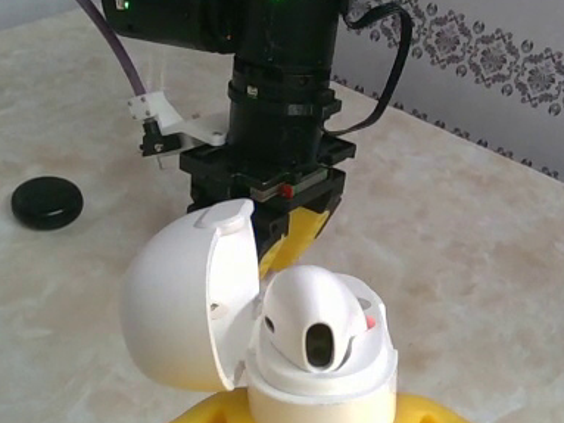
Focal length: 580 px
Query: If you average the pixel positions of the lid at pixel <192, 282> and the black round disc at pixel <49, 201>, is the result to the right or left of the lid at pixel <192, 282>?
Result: left
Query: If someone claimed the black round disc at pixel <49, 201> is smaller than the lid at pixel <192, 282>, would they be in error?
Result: yes
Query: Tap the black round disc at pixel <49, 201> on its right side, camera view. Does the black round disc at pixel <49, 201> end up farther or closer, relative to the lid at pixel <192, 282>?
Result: farther
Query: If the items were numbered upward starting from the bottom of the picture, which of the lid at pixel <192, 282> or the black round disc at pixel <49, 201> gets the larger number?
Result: the black round disc
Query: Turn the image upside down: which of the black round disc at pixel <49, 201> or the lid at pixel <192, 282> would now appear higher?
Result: the lid
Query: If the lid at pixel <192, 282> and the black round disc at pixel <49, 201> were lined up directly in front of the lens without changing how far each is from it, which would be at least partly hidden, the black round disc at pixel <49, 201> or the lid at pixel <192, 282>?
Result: the black round disc
